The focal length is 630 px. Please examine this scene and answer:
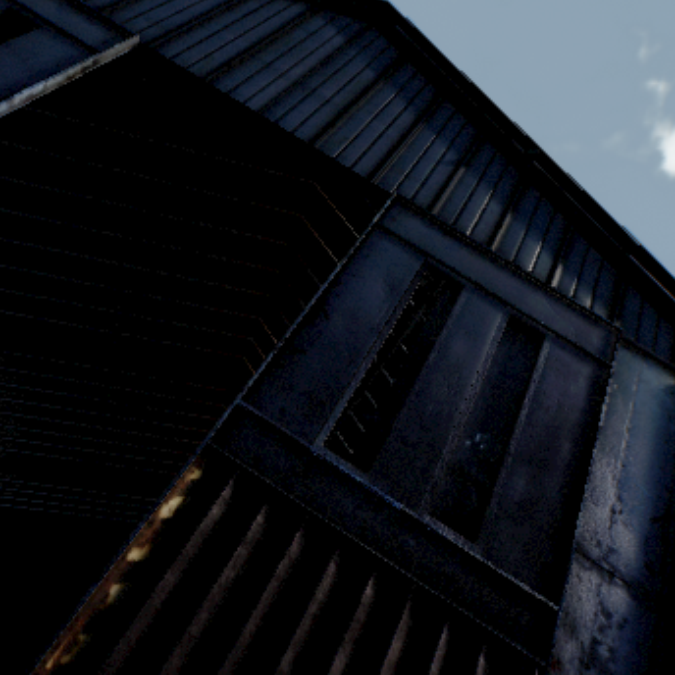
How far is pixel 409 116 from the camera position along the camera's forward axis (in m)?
13.5

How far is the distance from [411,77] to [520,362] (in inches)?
307

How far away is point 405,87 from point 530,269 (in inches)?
212

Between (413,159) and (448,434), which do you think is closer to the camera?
(448,434)

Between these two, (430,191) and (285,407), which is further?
(430,191)

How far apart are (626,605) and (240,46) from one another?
39.3ft

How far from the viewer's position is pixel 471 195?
493 inches

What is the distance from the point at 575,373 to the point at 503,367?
1.23 metres

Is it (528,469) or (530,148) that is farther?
(530,148)

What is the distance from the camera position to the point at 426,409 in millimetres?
8759

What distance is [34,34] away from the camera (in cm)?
1067

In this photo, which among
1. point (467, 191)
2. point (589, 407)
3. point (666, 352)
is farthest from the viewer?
point (467, 191)

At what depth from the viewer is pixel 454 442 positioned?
28.1 feet

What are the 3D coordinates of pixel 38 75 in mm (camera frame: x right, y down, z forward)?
(-4939, -4323, 10079)

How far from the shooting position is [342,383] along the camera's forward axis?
28.0 feet

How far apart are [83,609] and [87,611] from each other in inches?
1.7

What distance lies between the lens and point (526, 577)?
777 cm

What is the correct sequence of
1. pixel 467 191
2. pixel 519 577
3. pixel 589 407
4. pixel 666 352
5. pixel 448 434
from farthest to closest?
pixel 467 191
pixel 666 352
pixel 589 407
pixel 448 434
pixel 519 577

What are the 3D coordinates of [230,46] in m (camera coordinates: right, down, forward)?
(-2.21, -6.00, 12.80)

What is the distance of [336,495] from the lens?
24.7 feet

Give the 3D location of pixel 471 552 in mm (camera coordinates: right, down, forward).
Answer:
(1602, 2577, 7648)

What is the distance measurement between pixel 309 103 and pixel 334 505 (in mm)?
8401

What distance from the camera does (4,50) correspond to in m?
10.2
